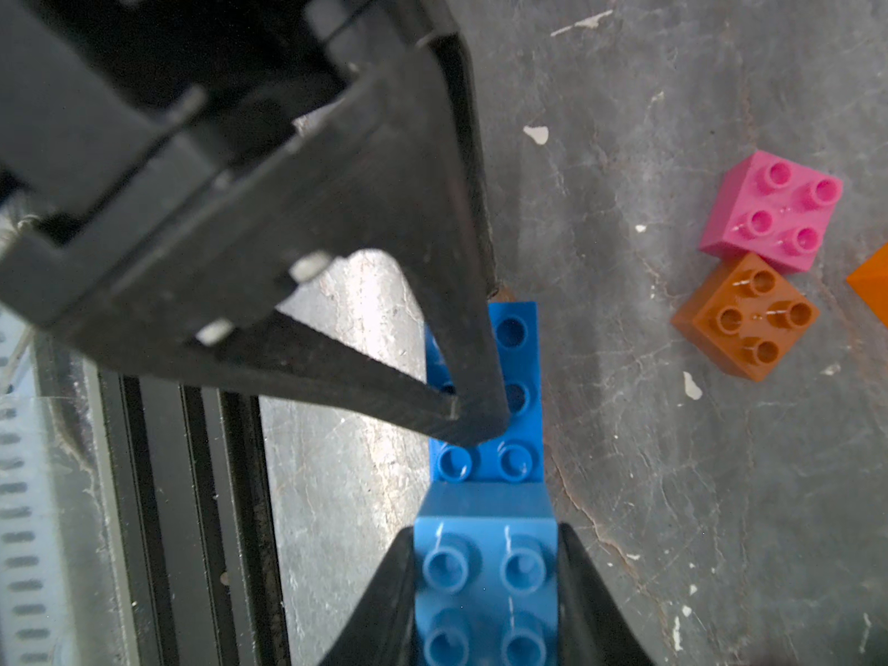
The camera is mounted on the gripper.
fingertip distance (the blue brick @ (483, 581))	16 millimetres
